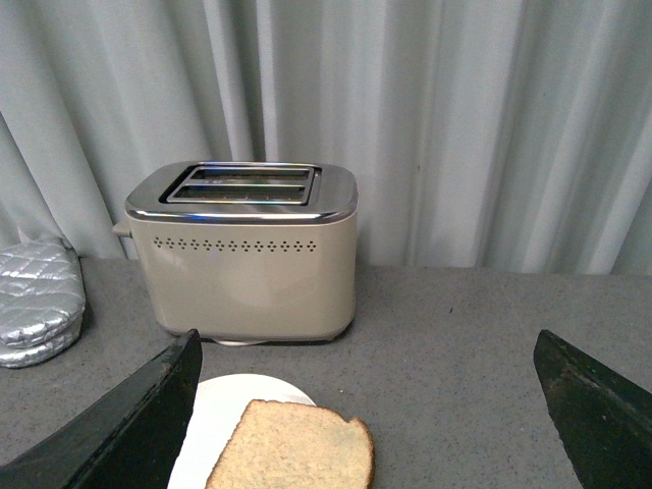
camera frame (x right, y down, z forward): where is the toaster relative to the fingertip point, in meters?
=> [-0.090, -0.027, 0.315]
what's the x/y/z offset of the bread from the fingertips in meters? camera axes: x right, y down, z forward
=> [-0.043, 0.153, 0.260]
